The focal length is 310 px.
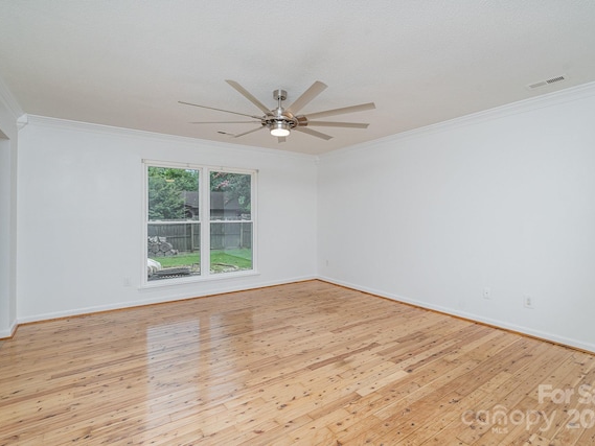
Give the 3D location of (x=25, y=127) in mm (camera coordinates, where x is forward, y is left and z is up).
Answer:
(3974, 3349, 1176)

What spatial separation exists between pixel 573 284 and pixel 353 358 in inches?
93.1

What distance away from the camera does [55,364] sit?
2924mm

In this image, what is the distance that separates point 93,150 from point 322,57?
11.7 ft

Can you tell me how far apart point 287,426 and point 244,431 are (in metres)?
0.27

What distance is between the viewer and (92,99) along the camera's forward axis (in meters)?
3.39

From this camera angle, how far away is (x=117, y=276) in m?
4.55

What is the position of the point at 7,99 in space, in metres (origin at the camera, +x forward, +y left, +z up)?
(3.30, 2.96, 1.26)

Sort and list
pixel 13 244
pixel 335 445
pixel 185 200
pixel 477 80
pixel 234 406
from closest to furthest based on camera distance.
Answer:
1. pixel 335 445
2. pixel 234 406
3. pixel 477 80
4. pixel 13 244
5. pixel 185 200

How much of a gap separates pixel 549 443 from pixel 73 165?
552 cm

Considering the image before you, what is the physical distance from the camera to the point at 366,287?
5.38 meters

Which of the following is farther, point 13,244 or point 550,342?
point 13,244

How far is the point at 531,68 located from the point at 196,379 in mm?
3864

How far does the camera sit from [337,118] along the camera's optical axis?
395 cm

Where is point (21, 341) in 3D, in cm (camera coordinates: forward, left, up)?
(346, 296, -127)

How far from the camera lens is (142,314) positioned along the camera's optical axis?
4.31 metres

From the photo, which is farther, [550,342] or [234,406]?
[550,342]

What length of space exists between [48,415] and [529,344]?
166 inches

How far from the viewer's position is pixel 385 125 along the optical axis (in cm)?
421

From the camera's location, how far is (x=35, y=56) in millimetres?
2520

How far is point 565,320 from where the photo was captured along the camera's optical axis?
3.07m

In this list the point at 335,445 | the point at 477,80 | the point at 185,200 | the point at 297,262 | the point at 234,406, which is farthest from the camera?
the point at 297,262

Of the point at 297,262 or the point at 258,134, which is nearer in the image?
the point at 258,134
